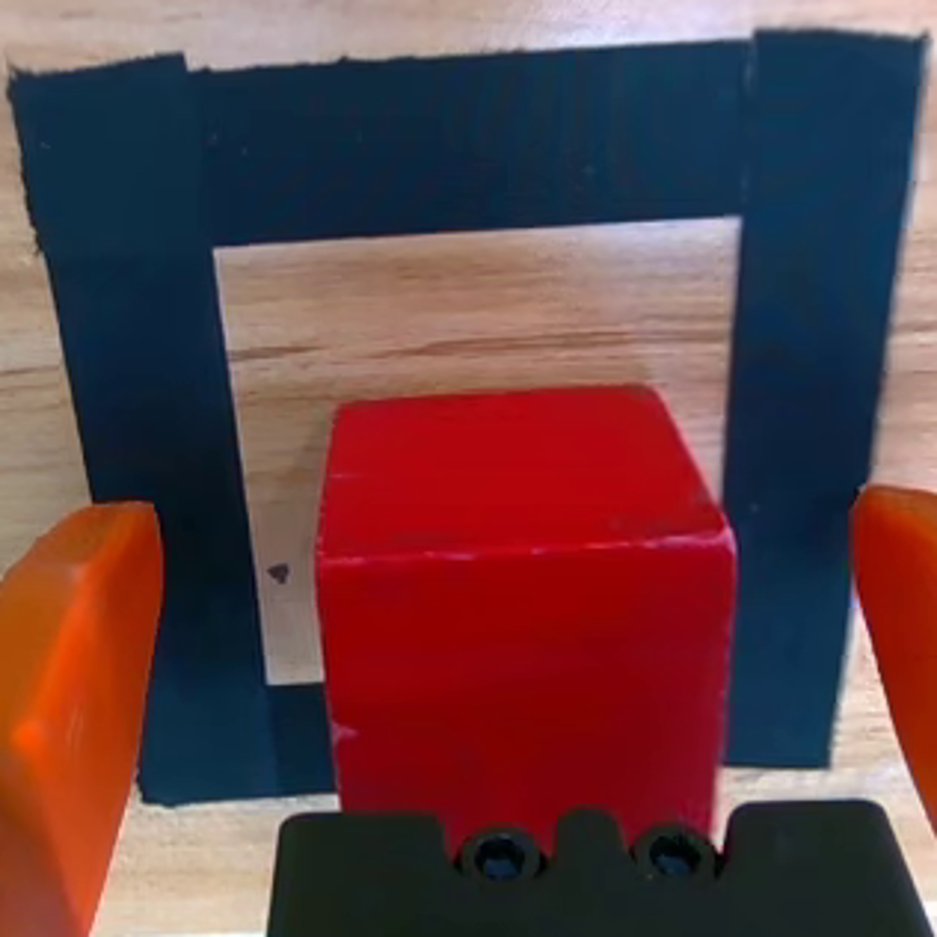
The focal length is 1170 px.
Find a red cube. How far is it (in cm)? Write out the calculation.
Location: (529, 547)
Opposite edges: (322, 629), (731, 609)
Size in pixels = sqrt((731 - 322)**2 + (629 - 609)**2) = 409 px
Actual size ~ 3.8 cm
Depth = focal length * actual size / size in pixels = 1170 * 3.8 / 409 = 10.9 cm
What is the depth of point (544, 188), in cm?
13.5
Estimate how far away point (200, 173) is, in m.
0.134
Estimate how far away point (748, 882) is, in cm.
7.6
